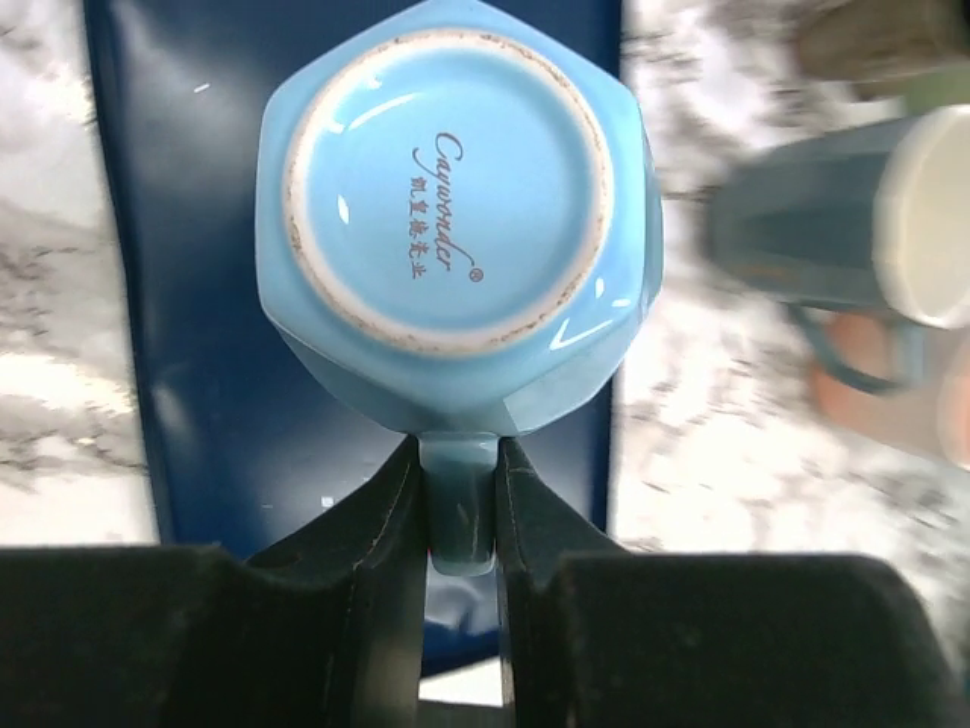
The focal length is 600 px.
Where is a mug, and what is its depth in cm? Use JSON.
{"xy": [846, 220], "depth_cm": 23.0}
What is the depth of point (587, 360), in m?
0.099
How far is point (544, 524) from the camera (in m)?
0.087
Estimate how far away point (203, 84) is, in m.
0.219
